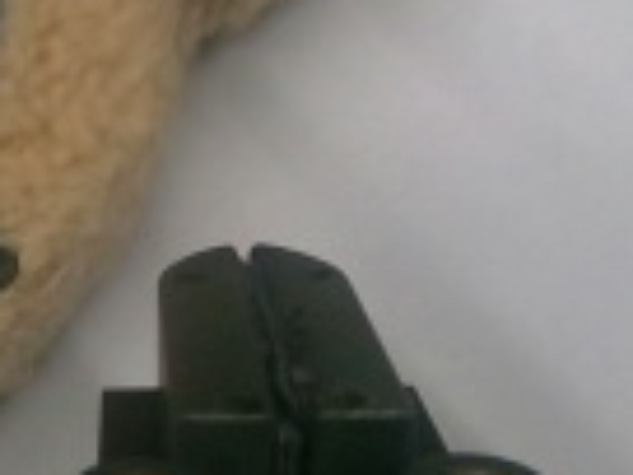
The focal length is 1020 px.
**The surface at 100,11 is how far from the camera? Round it.**
5 inches.

**distance from the surface at 388,202 to the surface at 100,11? Round it.**
2 inches.

**How far away from the viewer does the surface at 449,374 sit? Round it.**
6 inches.

**Guess how far the surface at 48,388 is from the lens. Round it.**
5 inches.

**What's the z-distance of the surface at 48,44 from the camera? Round it.**
5 inches.

**Range to the surface at 579,454? Round it.**
6 inches.

**What's the distance between the surface at 48,44 and the surface at 579,454? Round it.**
4 inches.

**Need depth of the surface at 388,202 from the camera. Round it.**
6 inches.

